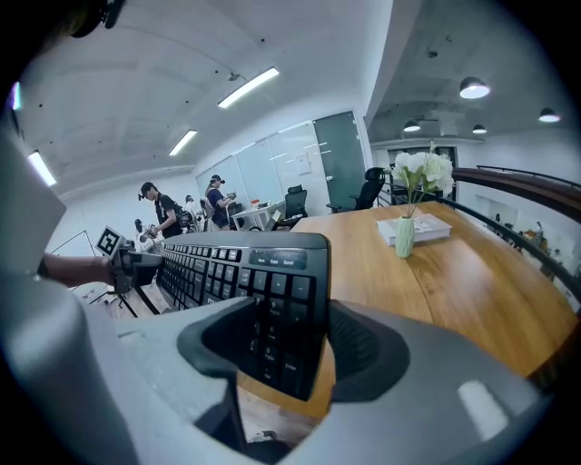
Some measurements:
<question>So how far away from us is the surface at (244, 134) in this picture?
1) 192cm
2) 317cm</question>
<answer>2</answer>
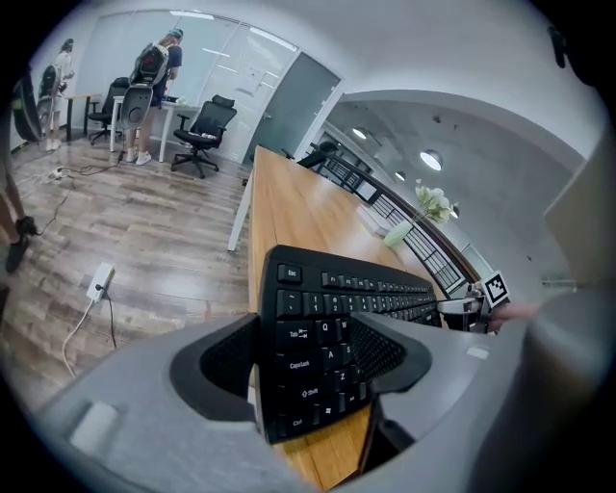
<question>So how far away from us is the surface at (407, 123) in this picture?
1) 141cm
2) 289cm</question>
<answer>2</answer>
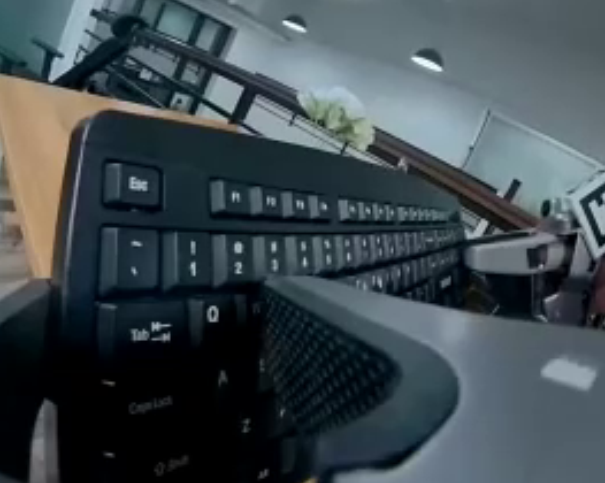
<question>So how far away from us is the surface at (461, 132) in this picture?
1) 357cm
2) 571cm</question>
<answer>2</answer>
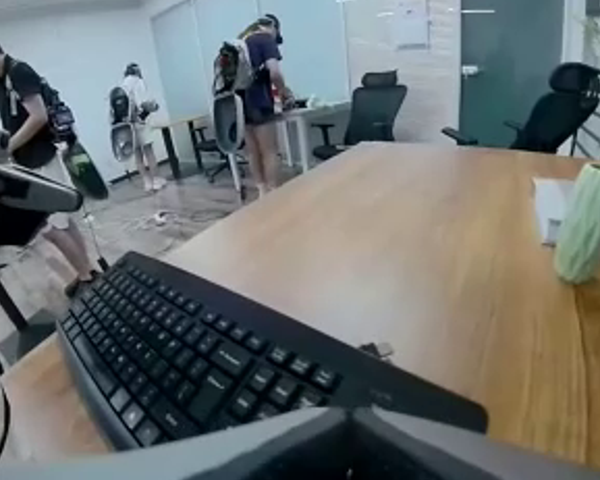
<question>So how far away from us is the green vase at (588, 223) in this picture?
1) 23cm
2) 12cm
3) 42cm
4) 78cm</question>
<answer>1</answer>
